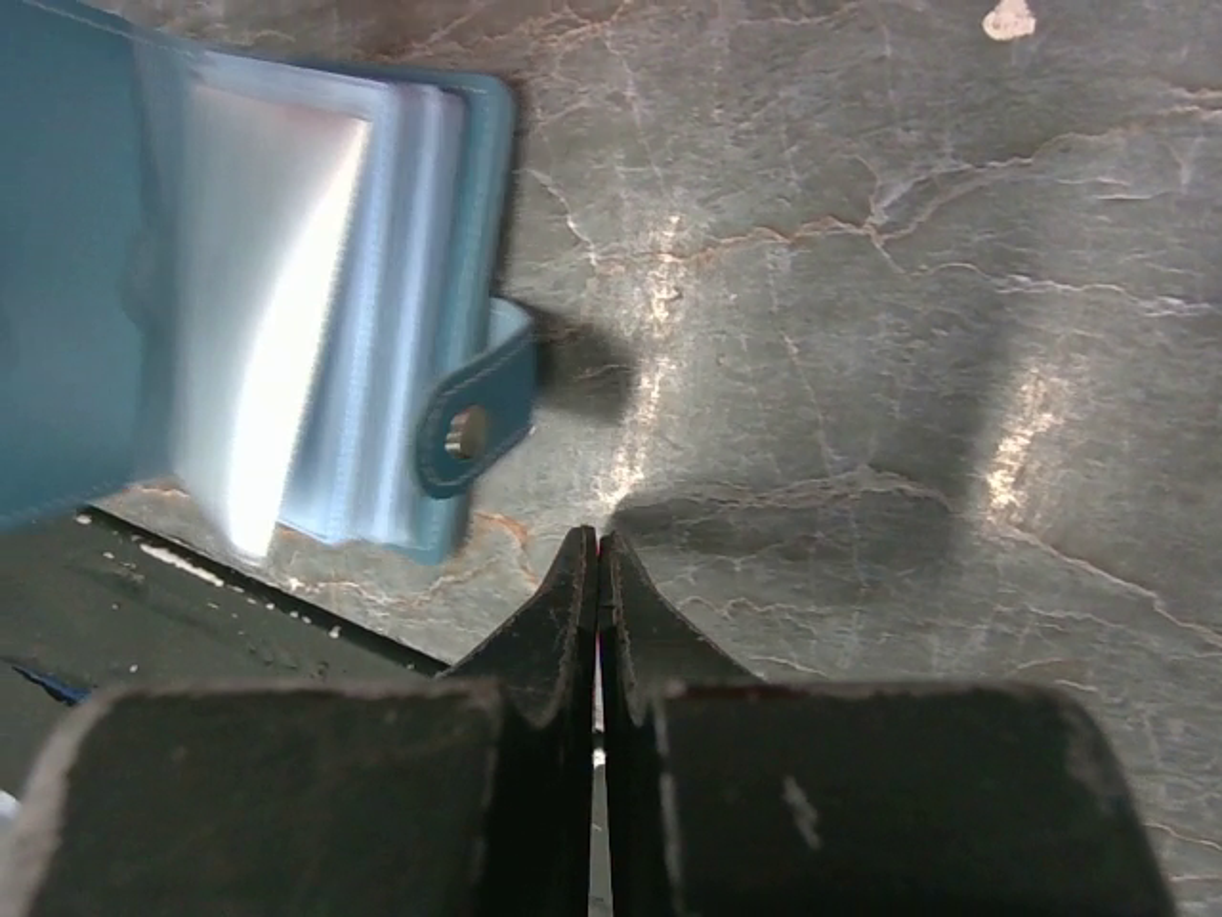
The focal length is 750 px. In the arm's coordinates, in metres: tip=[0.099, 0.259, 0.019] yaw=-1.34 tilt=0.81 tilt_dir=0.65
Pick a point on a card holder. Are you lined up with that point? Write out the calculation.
Card holder: at (249, 243)
Where the gripper would land if lowered vertically: (615, 537)
Error right in the picture ≈ -0.069 m
Error up in the picture ≈ 0.062 m
Picture right, in the arm's axes = (cos(yaw), sin(yaw)) = (cos(-1.34), sin(-1.34)) = (0.229, -0.973)
Picture up, in the arm's axes = (-sin(yaw), cos(yaw)) = (0.973, 0.229)
Move = error right × picture right + error up × picture up = -0.069 × (0.229, -0.973) + 0.062 × (0.973, 0.229) = (0.045, 0.081) m
Target = tip + move = (0.099, 0.259) + (0.045, 0.081) = (0.144, 0.340) m
Distance to move = √(0.045² + 0.081²) = 0.093 m
Lined up (within 0.02 m)? 0.093 ≥ 0.02, so no
